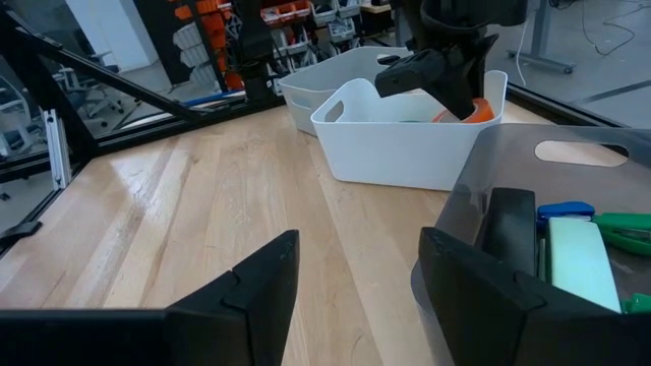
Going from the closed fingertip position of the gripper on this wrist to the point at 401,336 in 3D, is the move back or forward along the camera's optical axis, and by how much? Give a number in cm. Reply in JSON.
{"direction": "forward", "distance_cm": 11.9}

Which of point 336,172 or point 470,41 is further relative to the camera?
point 336,172

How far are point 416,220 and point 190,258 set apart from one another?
23.5cm

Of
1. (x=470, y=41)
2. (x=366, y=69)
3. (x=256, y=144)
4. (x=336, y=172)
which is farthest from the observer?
(x=366, y=69)

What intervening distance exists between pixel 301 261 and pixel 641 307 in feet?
0.769

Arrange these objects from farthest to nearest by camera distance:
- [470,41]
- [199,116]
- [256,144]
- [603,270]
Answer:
[199,116] → [256,144] → [470,41] → [603,270]

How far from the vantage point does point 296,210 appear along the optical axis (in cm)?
37.0

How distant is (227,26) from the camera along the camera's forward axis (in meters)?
0.579

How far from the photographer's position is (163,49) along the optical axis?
3.797 m

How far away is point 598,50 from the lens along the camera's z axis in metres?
2.697

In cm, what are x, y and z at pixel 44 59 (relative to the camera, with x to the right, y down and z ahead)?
(-48.8, -21.7, 55.8)

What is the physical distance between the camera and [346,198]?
1.216ft

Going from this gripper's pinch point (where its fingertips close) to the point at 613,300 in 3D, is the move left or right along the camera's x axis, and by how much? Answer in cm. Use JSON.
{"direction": "right", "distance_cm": 13.3}

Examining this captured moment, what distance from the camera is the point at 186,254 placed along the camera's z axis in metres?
0.348

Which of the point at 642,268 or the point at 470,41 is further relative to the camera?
the point at 470,41

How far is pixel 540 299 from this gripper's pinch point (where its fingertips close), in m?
0.057

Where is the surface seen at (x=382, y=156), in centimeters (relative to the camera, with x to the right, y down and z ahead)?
(5.8, -3.0, 33.8)

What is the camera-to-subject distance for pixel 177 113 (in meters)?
0.648

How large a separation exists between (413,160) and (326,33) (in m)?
2.099

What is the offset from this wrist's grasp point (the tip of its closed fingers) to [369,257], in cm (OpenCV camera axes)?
(2.8, 4.6, 18.3)

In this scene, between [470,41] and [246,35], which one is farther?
[246,35]

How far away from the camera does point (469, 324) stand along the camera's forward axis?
0.246ft

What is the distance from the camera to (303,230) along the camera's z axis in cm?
34.2

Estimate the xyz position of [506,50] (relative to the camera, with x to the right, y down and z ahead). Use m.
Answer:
(1.754, -1.320, 3.174)

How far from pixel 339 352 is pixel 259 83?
1.790 feet

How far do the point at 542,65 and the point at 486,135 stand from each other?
3109mm

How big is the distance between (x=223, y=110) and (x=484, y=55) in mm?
497
